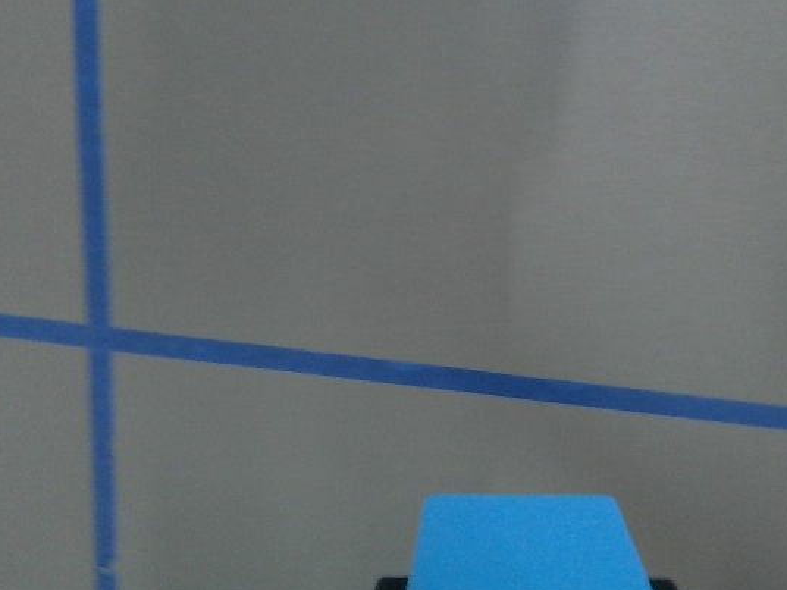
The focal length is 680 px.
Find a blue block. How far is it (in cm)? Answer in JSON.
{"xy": [483, 545], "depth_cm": 14.7}
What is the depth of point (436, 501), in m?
0.16
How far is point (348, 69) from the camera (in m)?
0.26
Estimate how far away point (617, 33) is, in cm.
25.4
